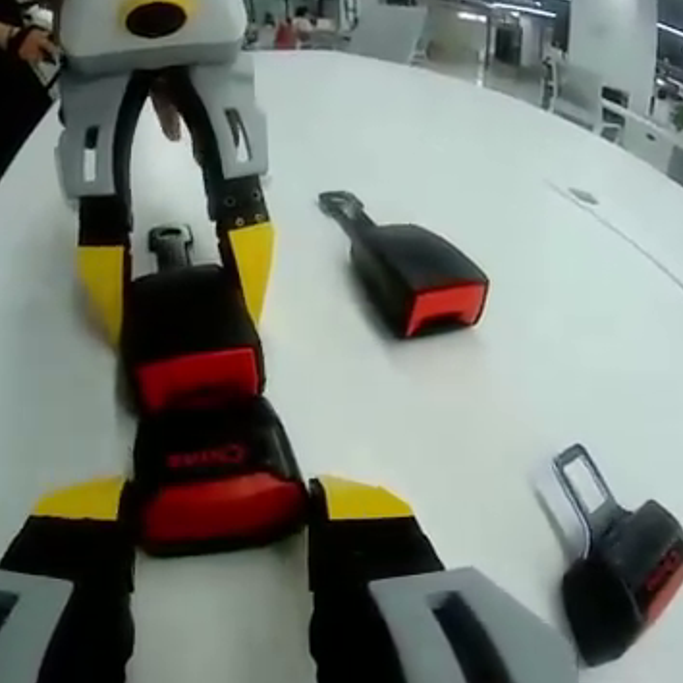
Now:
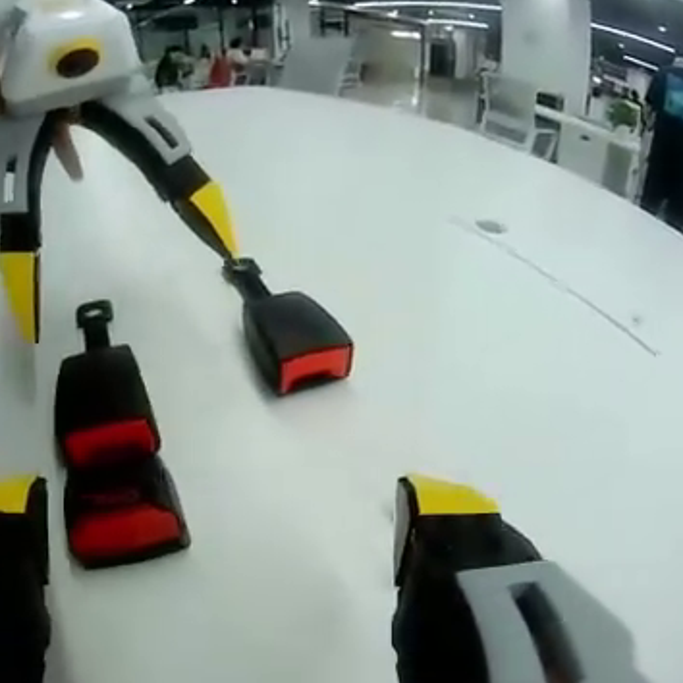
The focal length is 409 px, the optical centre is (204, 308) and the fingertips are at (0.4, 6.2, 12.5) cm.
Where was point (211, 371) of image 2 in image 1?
[317, 306]
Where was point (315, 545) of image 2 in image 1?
[458, 523]
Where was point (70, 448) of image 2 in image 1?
[142, 383]
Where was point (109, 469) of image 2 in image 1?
[199, 415]
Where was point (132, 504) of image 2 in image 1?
[236, 469]
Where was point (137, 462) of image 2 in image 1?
[241, 406]
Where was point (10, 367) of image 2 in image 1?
[69, 296]
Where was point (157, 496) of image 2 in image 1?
[269, 457]
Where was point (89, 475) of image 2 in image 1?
[172, 424]
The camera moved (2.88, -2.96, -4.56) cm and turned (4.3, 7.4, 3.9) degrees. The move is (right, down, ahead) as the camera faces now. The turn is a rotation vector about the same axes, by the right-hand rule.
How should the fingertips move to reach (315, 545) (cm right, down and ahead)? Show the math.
Same point in image 1: (458, 523)
Lens distortion: too large to triangulate
Depth by eye ≈ 16.1 cm
Right of the camera ≈ 5.1 cm
Down from the camera ≈ 10.9 cm
Offset = (right, down, depth) − fingertips = (5.1, 10.9, 16.1) − (0.4, 6.2, 12.5) = (4.7, 4.7, 3.6) cm
Between the fingers? no
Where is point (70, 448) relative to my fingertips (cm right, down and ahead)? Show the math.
Same point in image 1: (142, 383)
Lens distortion: too large to triangulate
Depth by eye ≈ 18.2 cm
Right of the camera ≈ -6.5 cm
Down from the camera ≈ 6.8 cm
Offset = (right, down, depth) − fingertips = (-6.5, 6.8, 18.2) − (0.4, 6.2, 12.5) = (-6.9, 0.6, 5.7) cm
Between the fingers? no
